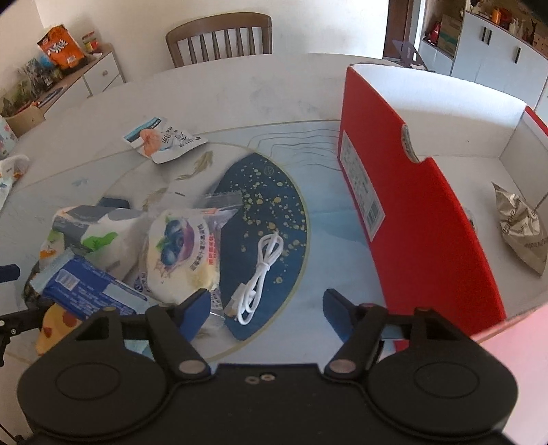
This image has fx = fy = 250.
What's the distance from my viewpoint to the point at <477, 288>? around 7.6 cm
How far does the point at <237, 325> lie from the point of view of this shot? around 17.6 cm
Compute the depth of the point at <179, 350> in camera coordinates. around 6.1 cm
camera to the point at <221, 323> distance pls around 17.7 cm
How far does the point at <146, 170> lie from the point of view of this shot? around 27.5 cm
